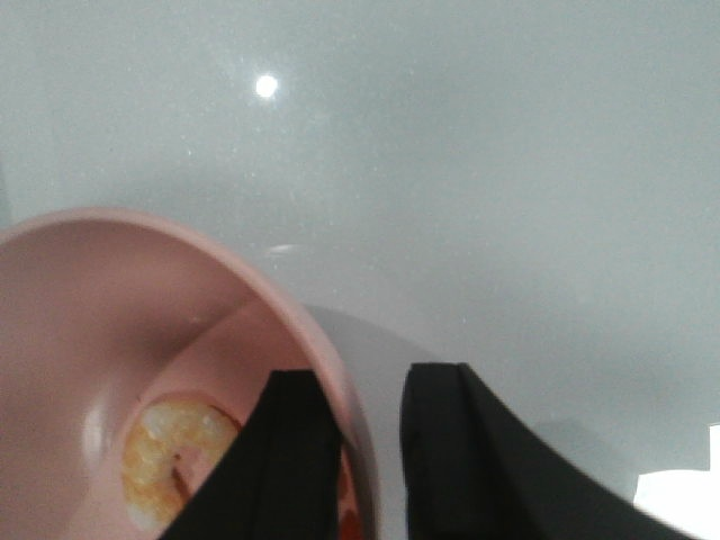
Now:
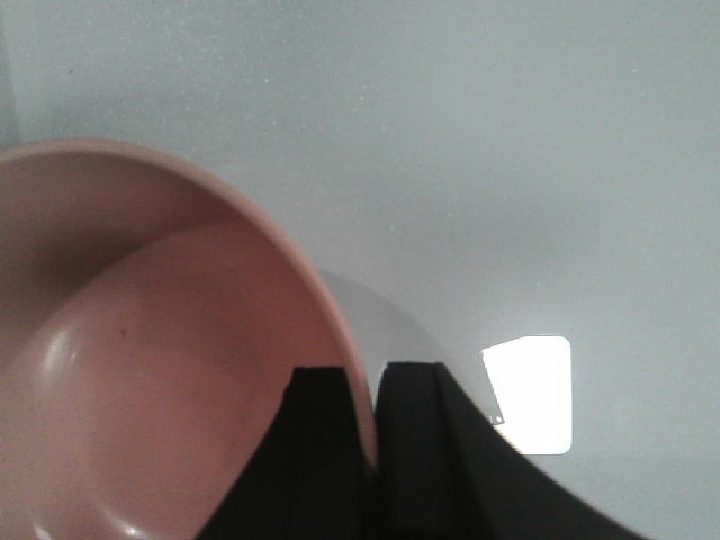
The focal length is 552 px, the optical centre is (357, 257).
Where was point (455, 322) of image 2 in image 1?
hidden
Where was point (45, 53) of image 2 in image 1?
[40, 213]
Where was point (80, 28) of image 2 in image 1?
[65, 187]
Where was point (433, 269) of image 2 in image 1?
[398, 349]
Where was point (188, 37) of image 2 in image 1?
[147, 175]
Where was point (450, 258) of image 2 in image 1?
[413, 335]
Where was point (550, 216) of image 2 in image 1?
[507, 273]
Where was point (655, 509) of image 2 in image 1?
out of view
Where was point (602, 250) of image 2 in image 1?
[574, 300]
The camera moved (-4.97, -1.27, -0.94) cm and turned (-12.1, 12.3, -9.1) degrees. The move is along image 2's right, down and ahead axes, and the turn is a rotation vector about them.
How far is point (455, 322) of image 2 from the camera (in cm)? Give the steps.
In image 1: hidden, so can't triangulate
Depth ≈ 17.8 cm
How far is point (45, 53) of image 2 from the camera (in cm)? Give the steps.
In image 1: (40, 213)
Lens distortion: small
Corrected for the turn = (40, 213) rotated by (12.1, -12.3, 9.1) degrees = (-143, 0)
Shift in x = -143 − 45 = -188 px
Pixels from centre = -143 − 357 = -500 px
Depth = (focal length × move right − pixels from centre × move ahead) ÷ shift = (552 × (-4.97) − (-500) × (-0.94)) ÷ (-188) = (-2743.44 − 470) ÷ (-188) = -3213.44 ÷ (-188) = 17.1 cm
